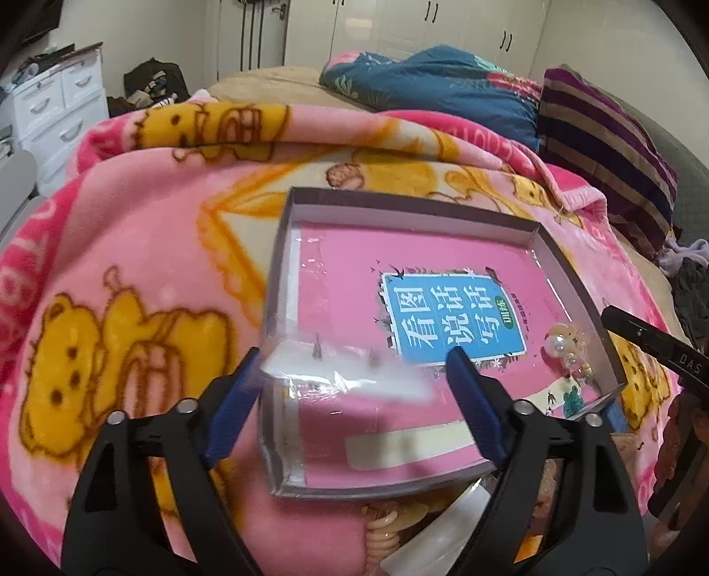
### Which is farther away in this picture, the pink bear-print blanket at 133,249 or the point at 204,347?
the pink bear-print blanket at 133,249

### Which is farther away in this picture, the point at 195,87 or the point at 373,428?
the point at 195,87

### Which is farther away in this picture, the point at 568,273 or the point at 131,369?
the point at 568,273

